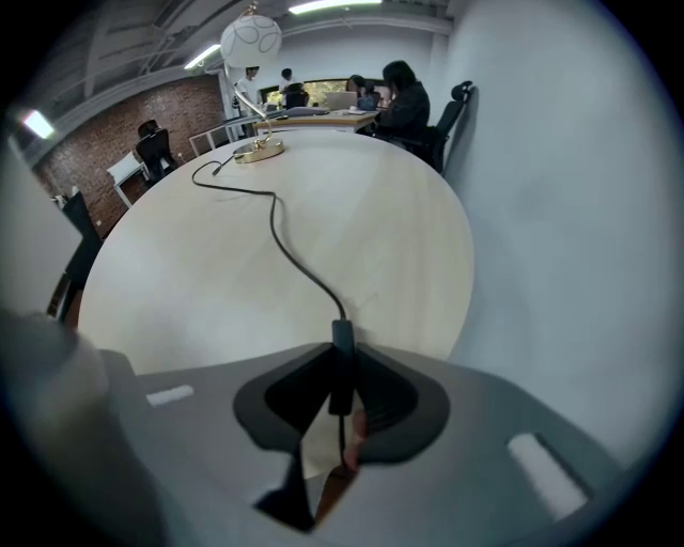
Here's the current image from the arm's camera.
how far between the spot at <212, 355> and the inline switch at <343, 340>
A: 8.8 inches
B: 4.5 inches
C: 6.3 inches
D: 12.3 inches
B: 4.5 inches
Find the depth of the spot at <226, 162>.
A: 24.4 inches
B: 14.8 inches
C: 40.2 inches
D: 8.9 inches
B: 14.8 inches
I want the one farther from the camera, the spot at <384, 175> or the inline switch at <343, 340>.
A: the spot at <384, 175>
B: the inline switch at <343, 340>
A: the spot at <384, 175>
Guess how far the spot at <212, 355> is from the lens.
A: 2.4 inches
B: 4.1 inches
B: 4.1 inches
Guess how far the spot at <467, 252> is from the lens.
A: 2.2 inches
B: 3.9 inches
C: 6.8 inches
C: 6.8 inches
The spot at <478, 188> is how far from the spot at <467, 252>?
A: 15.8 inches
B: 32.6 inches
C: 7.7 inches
B: 32.6 inches
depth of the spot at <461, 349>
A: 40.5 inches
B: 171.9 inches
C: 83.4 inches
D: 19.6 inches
D: 19.6 inches
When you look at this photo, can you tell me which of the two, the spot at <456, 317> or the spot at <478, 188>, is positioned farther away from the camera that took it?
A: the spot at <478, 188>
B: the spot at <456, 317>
A: the spot at <478, 188>
